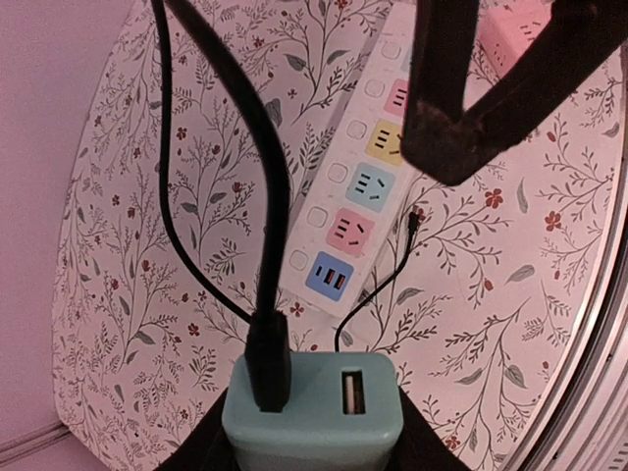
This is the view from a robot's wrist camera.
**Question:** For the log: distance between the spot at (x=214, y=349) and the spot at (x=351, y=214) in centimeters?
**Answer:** ~22.3 centimeters.

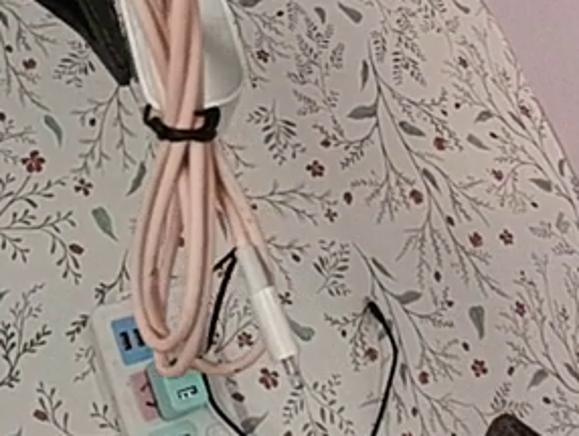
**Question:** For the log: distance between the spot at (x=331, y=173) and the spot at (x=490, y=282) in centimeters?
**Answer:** ~18.9 centimeters.

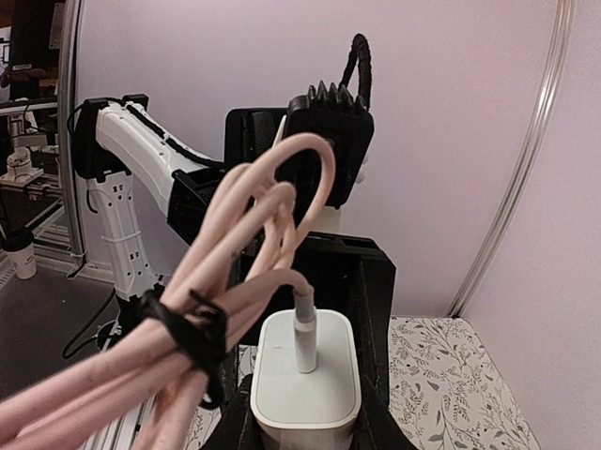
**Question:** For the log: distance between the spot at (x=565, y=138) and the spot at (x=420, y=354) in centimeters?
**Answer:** ~59.5 centimeters.

